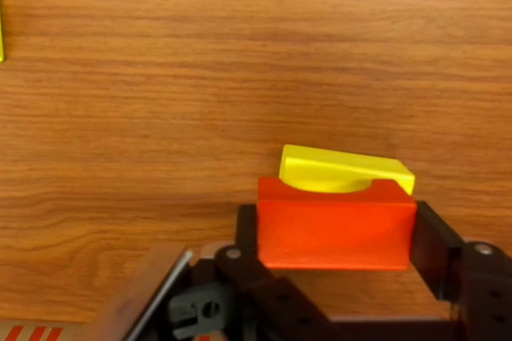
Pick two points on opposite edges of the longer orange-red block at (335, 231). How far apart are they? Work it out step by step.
Real size: about 3.0 cm
Edges: (335, 268), (336, 193)
Size in the image = sqrt((336 - 335)^2 + (268 - 193)^2) = 75 px
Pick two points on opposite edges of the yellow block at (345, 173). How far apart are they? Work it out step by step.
Real size: about 6.5 cm
Edges: (281, 165), (413, 183)
Size in the image = sqrt((413 - 281)^2 + (183 - 165)^2) = 133 px
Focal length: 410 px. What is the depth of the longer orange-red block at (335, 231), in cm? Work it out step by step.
Depth = focal length * real size / size in the image = 410 * 3.0 / 75 = 16.4 cm
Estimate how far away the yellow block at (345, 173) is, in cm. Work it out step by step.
Depth = focal length * real size / size in the image = 410 * 6.5 / 133 = 20.0 cm
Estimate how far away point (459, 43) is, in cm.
20.6
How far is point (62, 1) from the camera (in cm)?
20.0
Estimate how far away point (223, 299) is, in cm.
11.6
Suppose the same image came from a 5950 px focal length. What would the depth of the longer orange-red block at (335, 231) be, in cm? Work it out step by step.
Depth = focal length * real size / size in the image = 5950 * 3.0 / 75 = 238.0 cm
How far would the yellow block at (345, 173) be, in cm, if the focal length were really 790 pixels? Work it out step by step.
Depth = focal length * real size / size in the image = 790 * 6.5 / 133 = 38.6 cm
